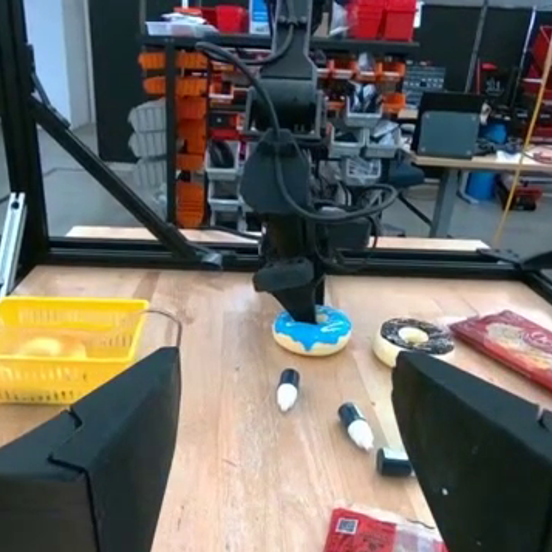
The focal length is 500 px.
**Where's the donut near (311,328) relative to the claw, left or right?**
right

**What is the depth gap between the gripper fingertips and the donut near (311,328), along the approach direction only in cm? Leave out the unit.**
38.1

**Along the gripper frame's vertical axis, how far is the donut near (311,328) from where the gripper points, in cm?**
down 17.8

